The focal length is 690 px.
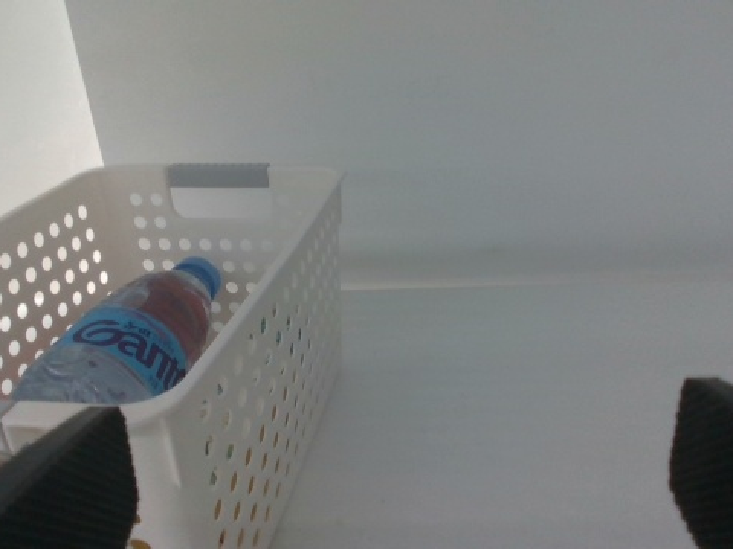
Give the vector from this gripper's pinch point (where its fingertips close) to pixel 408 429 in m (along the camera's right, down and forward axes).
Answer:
(0.020, 0.068, 0.314)

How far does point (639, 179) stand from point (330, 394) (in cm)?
32.4

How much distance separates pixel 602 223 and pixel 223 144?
0.335 meters

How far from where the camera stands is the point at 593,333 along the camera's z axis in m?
0.512

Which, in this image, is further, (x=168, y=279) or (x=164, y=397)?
(x=168, y=279)

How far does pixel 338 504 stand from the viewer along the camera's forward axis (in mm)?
379

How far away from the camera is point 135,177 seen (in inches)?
18.22

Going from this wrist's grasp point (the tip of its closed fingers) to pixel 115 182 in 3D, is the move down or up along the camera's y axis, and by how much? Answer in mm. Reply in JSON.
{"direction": "up", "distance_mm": 91}

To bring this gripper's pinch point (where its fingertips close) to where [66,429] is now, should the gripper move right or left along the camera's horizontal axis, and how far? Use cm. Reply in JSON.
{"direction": "left", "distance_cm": 5.1}

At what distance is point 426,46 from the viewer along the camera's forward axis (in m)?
0.543

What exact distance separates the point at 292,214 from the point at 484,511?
0.220 metres

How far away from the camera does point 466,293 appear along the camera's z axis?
583 millimetres

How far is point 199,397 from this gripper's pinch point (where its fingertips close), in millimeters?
131

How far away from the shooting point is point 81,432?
4.07 inches

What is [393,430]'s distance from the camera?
0.432m

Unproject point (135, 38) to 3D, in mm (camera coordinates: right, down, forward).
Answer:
(-186, -190, 563)

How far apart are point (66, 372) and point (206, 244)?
0.178m

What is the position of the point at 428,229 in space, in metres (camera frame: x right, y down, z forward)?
(0.055, -0.040, 0.615)

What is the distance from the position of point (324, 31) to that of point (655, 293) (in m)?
0.339

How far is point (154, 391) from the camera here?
33.1cm

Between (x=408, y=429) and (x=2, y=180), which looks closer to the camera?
(x=408, y=429)

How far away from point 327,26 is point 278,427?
1.105 ft

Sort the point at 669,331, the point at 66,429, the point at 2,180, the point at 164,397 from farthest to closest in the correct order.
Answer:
1. the point at 2,180
2. the point at 669,331
3. the point at 164,397
4. the point at 66,429

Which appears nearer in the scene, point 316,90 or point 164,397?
point 164,397

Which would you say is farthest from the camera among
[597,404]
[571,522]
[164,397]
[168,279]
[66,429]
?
[597,404]

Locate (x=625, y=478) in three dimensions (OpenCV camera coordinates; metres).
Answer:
(0.143, 0.113, 0.380)

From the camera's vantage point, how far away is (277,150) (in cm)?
59.2
